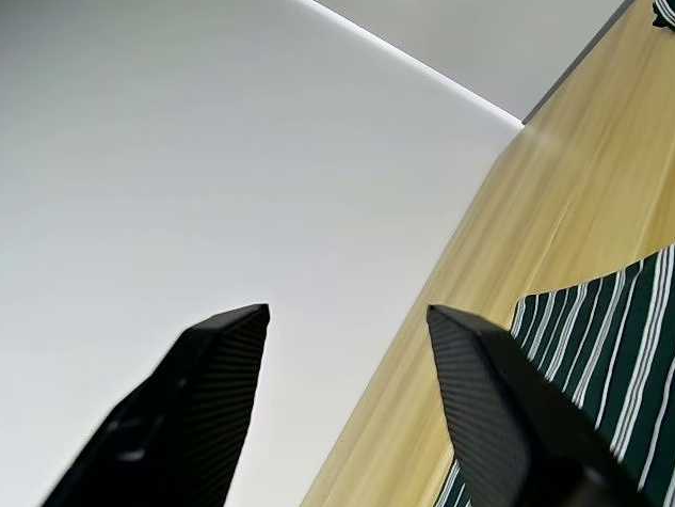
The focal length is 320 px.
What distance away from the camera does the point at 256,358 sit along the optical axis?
0.298 ft

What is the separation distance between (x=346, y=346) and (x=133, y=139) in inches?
23.76

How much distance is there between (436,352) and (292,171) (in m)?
0.667

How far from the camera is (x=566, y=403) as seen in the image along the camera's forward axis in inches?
2.16

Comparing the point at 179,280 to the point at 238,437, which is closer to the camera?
the point at 238,437

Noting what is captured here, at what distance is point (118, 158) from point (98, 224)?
145 mm

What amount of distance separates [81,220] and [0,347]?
0.810ft

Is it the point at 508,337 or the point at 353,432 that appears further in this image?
the point at 353,432

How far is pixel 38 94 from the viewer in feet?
2.312

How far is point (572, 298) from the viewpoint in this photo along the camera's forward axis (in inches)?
10.62

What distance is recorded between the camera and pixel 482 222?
0.635m

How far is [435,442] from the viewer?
0.340 meters

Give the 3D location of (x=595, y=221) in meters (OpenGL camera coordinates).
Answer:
(0.243, 0.030, -0.304)

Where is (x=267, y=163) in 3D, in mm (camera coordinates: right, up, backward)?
(-151, 191, -708)

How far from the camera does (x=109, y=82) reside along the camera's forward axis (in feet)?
2.390

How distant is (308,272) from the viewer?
2.156ft

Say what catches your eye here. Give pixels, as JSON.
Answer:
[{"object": "shirt", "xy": [604, 371]}]
